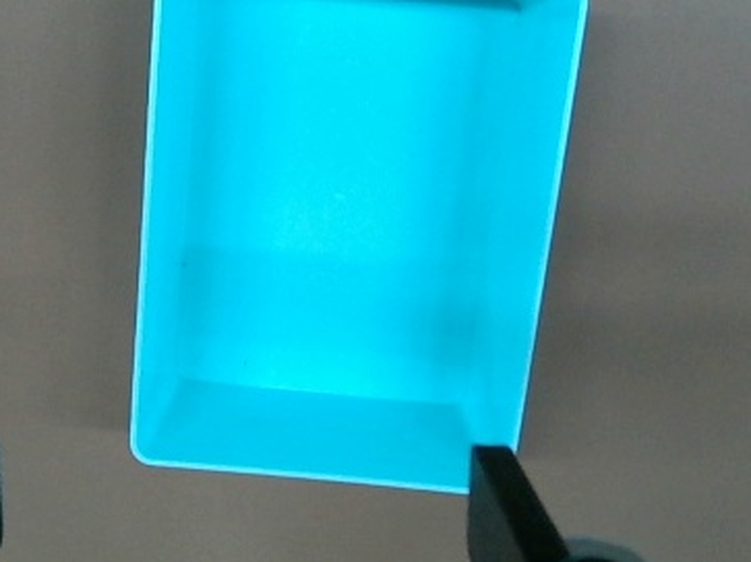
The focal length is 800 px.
Side offset from my fingertips to the turquoise bin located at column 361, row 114, in cm? Digits only. Count right as positive. Answer: 6.0
If the gripper moves 70 centimeters in the direction it points, is it still short of the turquoise bin, or not? (Y/N) Answer: N.
Which way, up or down in its own camera frame, should the end effector shift to point directly at the turquoise bin? Answer: up
